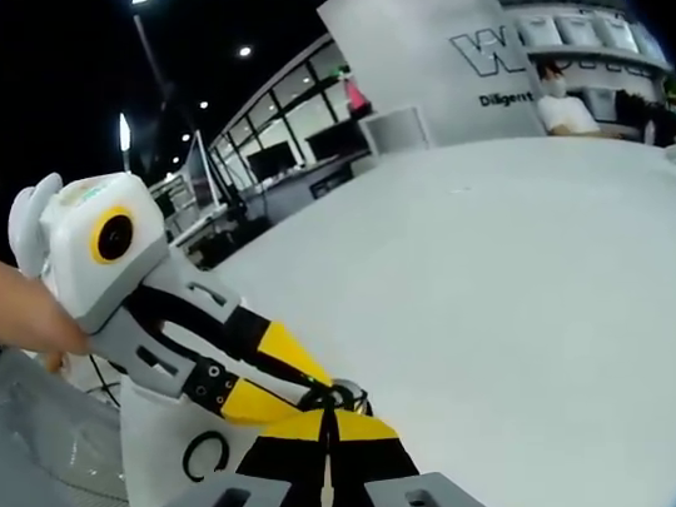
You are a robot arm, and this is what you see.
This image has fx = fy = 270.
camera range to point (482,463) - 3 in
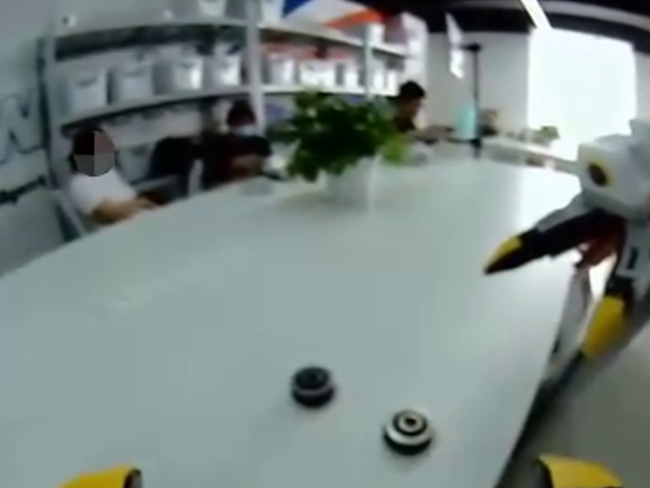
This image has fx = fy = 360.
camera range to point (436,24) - 180 in
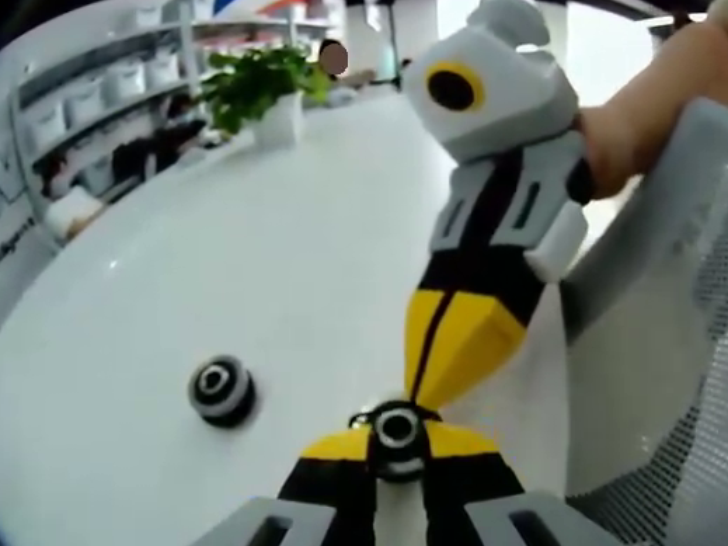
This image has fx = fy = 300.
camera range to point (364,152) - 21 in
